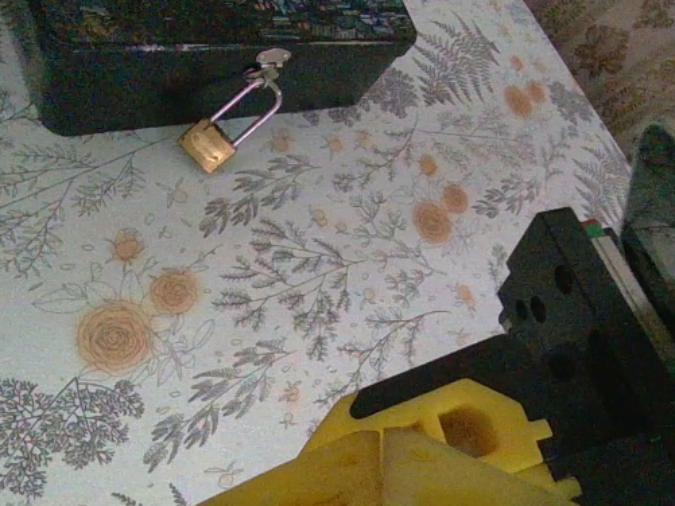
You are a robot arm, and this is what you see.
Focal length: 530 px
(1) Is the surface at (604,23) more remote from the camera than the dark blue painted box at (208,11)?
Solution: yes
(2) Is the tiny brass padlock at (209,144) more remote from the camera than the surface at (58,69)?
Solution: yes
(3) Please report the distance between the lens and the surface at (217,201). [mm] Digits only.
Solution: 361
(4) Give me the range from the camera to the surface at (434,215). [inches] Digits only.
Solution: 17.7
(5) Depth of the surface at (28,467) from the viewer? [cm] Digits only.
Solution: 26.6
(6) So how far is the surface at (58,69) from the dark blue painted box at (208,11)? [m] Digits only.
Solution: 0.086
